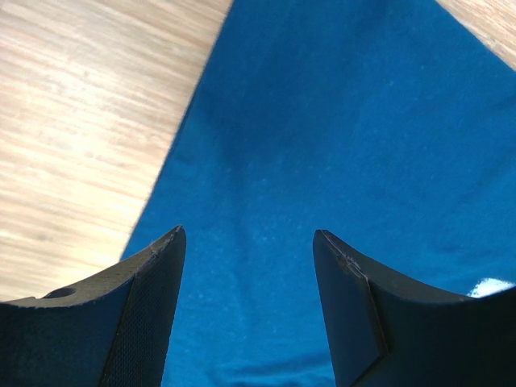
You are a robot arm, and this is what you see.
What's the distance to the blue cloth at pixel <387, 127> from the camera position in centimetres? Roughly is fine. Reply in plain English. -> In this image, the depth of the blue cloth at pixel <387, 127> is roughly 19 centimeters.
